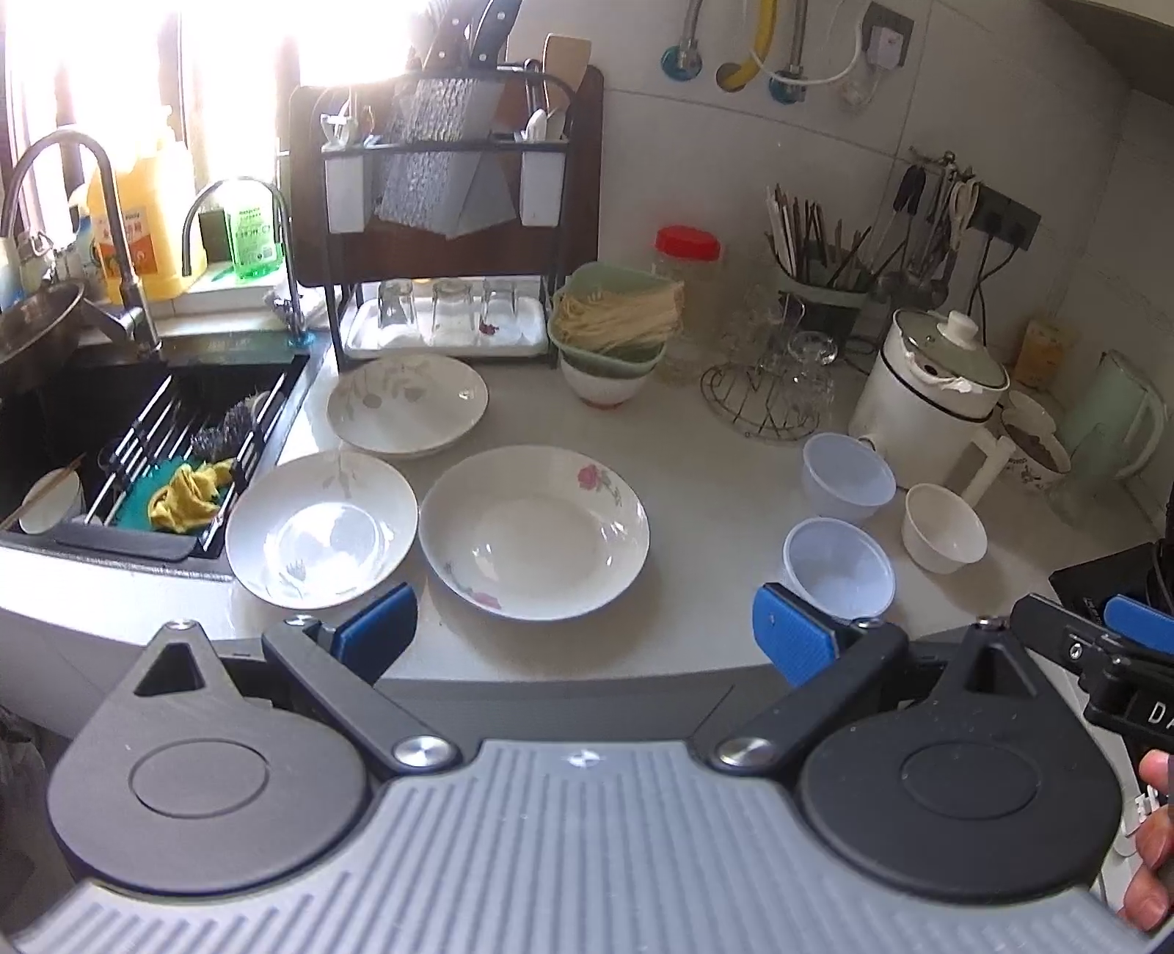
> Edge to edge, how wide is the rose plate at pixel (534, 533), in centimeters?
21
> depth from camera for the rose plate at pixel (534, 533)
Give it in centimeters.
52
